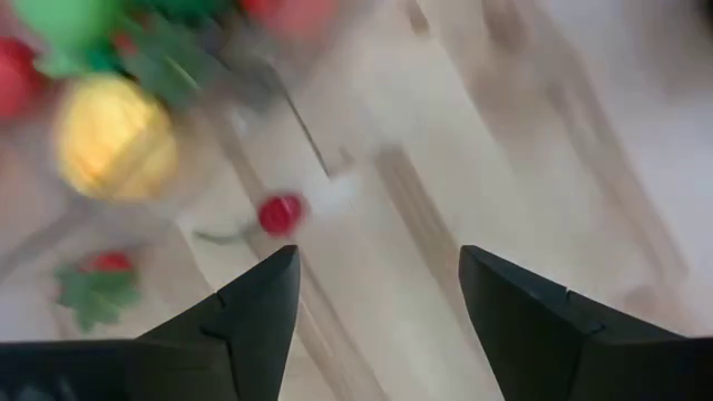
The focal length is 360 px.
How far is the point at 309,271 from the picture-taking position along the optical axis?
0.199m

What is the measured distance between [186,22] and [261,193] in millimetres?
90

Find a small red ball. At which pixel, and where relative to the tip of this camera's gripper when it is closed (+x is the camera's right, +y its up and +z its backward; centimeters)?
(280, 214), offset (-4.8, 1.1, -7.4)

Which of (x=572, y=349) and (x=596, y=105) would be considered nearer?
(x=572, y=349)

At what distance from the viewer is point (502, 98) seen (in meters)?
0.193

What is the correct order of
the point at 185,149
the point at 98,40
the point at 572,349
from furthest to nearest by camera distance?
the point at 185,149, the point at 98,40, the point at 572,349

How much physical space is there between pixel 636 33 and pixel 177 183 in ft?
0.855

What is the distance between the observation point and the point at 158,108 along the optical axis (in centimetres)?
16.6

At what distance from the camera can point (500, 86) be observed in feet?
0.633

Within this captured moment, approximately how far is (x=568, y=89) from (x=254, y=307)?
0.197 metres

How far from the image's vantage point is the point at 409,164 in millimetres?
196

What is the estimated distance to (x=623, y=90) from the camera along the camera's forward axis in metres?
0.189

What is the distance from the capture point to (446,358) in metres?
0.195

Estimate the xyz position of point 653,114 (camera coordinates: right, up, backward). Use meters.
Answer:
(0.157, 0.045, -0.188)

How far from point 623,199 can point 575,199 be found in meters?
0.025

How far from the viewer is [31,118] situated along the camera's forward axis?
0.207 m

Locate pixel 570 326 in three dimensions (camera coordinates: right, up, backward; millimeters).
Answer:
(37, -22, -61)

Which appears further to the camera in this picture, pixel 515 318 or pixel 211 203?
pixel 211 203
